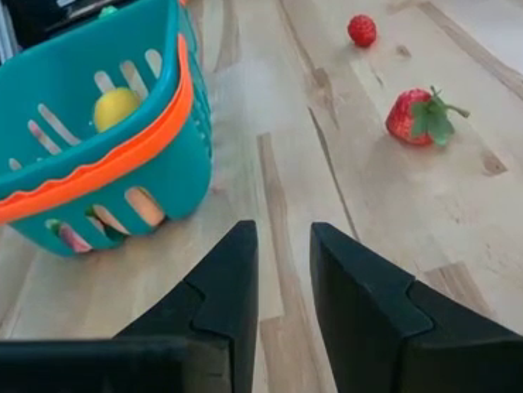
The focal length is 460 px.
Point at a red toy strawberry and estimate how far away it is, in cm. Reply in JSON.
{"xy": [417, 123], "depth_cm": 26.7}
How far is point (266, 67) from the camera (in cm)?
43.0
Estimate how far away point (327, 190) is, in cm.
28.3
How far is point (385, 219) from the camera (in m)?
0.251
